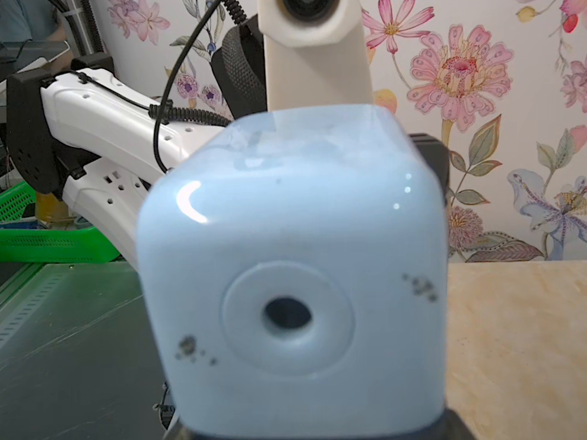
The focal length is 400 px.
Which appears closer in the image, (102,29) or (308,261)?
(308,261)

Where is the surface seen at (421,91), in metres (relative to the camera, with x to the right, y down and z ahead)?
(0.207, -0.194, 0.626)

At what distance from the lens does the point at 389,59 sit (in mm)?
613

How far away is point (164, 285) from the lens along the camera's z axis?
0.064 m

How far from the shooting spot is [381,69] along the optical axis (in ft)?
2.042

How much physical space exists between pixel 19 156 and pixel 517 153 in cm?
67.6

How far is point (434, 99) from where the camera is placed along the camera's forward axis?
2.061 ft

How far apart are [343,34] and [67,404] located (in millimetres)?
615

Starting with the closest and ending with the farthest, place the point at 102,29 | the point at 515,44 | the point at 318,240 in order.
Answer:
1. the point at 318,240
2. the point at 515,44
3. the point at 102,29

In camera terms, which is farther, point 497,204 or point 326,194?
point 497,204

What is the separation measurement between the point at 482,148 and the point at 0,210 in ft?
3.373

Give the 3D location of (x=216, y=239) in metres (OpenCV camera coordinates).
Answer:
(-0.011, 0.003, 0.060)

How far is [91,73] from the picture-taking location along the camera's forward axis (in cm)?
36.4

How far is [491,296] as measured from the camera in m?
0.607

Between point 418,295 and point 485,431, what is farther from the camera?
point 485,431

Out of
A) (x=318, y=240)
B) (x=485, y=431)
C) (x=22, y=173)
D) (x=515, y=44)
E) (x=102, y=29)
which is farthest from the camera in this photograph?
(x=102, y=29)

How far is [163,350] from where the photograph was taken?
0.069 metres

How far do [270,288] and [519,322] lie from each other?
610mm

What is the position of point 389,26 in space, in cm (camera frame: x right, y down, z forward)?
(14.8, -27.4, 59.1)

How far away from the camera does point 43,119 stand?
1.111 ft

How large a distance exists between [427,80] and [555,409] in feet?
1.491

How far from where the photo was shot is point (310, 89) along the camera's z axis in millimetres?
146

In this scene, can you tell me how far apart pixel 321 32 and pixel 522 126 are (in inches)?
24.41
